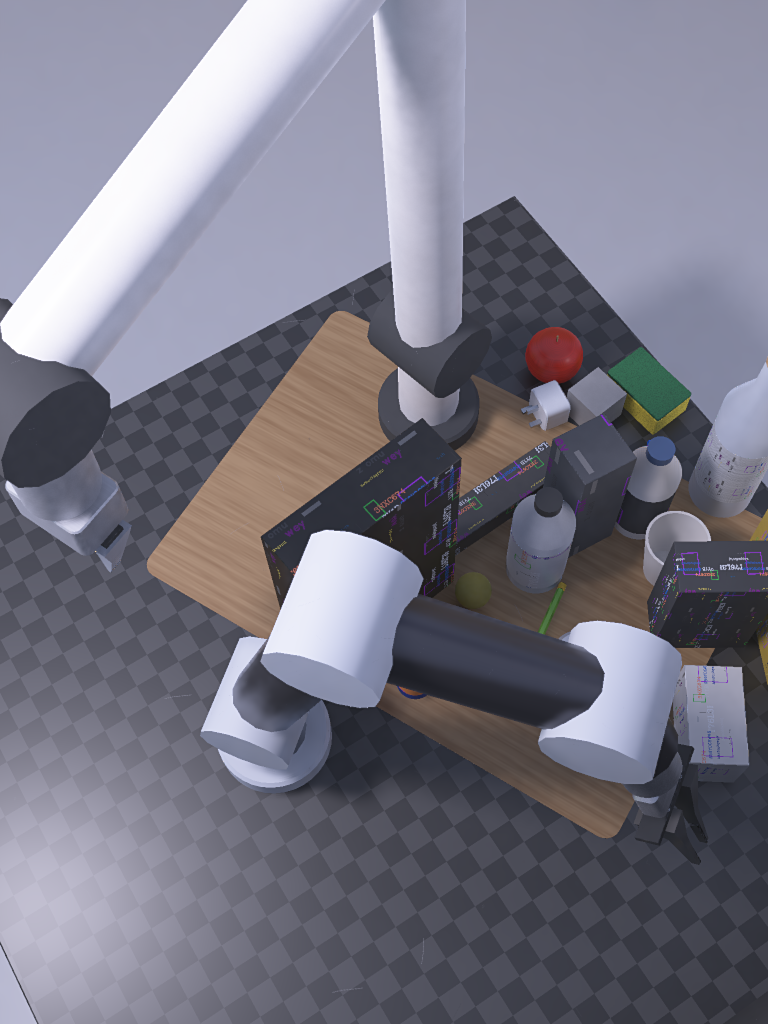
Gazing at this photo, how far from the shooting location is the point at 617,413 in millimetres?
1551

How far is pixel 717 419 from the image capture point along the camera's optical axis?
4.498 feet

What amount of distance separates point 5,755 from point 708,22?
219.0 cm

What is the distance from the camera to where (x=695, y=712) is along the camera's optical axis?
1.318 m

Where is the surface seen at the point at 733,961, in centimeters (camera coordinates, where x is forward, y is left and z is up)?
(128.1, -36.0, -46.3)

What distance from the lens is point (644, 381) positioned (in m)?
1.538

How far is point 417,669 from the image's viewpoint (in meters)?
0.949

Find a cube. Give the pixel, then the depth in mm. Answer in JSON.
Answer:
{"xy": [595, 398], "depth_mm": 1517}

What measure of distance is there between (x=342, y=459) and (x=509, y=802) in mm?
467

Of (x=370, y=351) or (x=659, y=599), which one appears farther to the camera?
(x=370, y=351)

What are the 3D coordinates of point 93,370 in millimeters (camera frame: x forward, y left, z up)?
(901, 211, 103)

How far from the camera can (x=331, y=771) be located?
137.7 cm

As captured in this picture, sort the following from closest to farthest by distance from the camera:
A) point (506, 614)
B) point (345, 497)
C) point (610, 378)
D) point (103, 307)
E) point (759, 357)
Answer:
point (103, 307) → point (345, 497) → point (506, 614) → point (610, 378) → point (759, 357)

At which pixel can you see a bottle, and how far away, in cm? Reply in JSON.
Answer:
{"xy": [540, 541], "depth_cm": 134.5}

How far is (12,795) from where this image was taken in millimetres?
1374

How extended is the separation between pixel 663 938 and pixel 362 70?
1988 millimetres

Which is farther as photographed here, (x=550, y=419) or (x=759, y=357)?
(x=759, y=357)

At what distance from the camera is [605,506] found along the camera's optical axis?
139.3cm

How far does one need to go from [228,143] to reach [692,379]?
1608mm
